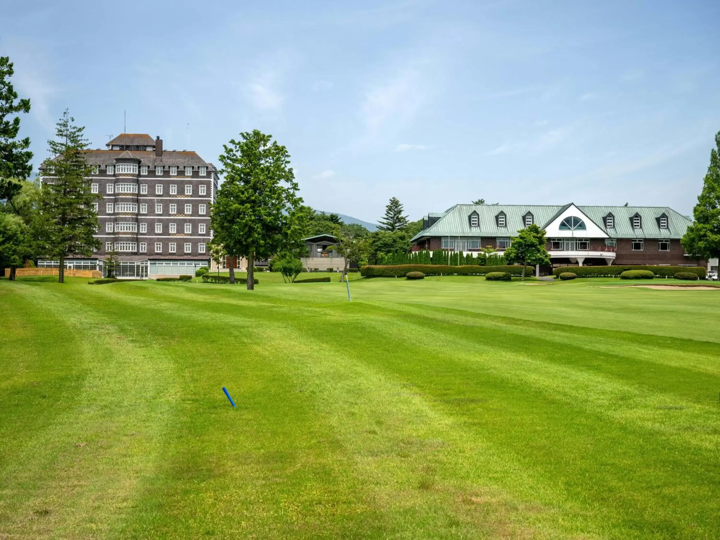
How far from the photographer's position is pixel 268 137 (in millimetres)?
50062

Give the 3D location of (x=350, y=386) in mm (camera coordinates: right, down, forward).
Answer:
(-167, 2110, 11203)

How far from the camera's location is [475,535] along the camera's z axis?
5.48 metres

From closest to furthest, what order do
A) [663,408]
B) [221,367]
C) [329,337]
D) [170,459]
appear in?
[170,459]
[663,408]
[221,367]
[329,337]

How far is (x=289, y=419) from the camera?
9.28 m

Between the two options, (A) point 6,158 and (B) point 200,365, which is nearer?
(B) point 200,365

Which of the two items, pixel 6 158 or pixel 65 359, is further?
pixel 6 158

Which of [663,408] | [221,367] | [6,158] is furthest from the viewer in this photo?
[6,158]

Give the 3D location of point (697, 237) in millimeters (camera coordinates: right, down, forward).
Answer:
(38408, -3651, 70625)

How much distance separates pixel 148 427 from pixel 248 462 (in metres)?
2.18

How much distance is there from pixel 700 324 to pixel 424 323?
9.45m

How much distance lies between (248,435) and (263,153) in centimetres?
4334

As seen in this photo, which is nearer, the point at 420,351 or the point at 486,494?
the point at 486,494

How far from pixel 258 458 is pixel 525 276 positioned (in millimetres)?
74643

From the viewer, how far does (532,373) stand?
1214 centimetres

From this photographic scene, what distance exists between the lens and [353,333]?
16906 mm

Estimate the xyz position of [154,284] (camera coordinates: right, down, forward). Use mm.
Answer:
(-13136, 929, 39656)

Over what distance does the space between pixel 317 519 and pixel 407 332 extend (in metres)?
11.3

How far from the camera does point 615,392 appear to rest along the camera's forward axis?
10.7 meters

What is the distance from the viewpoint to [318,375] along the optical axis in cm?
1204

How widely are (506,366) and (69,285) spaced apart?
35.8 metres

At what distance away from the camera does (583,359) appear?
1367 cm

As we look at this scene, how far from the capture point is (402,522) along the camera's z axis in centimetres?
579
